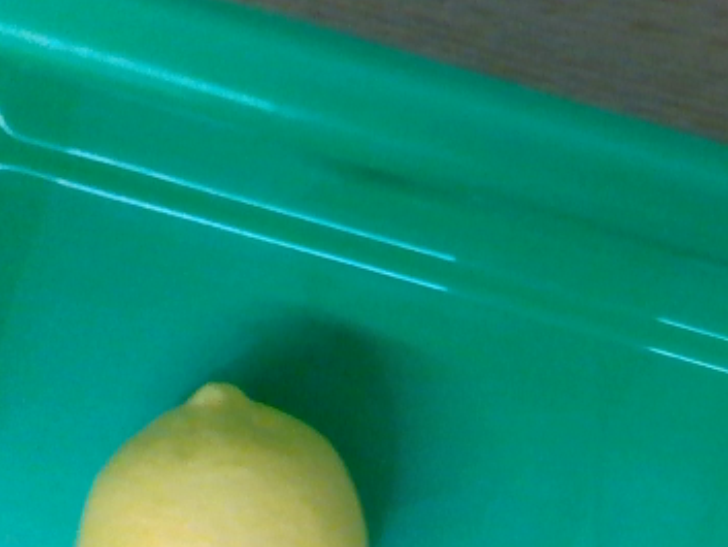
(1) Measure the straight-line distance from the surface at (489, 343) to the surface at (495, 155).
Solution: 13.3 cm
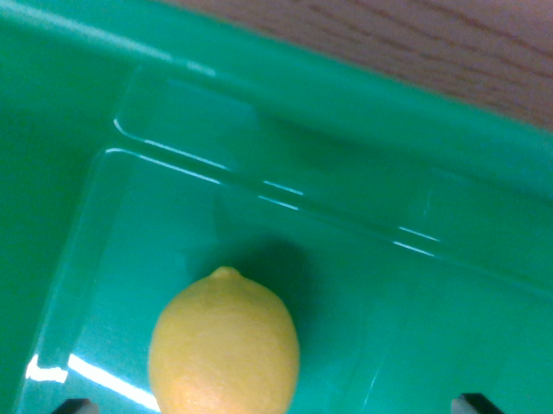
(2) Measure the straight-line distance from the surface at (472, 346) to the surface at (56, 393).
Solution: 17.3 cm
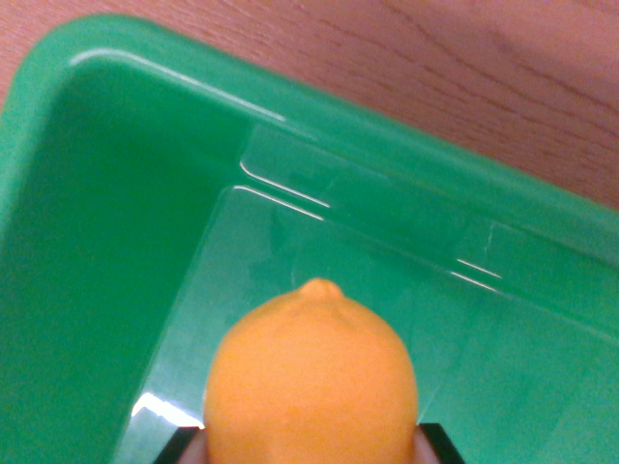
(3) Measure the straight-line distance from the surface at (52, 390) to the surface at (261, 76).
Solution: 13.7 cm
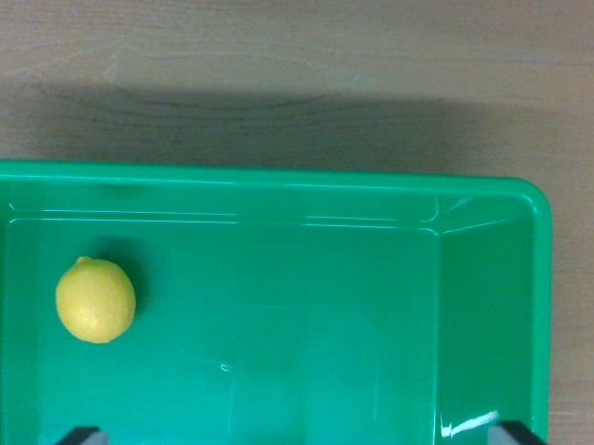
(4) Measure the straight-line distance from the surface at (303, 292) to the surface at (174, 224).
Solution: 11.6 cm
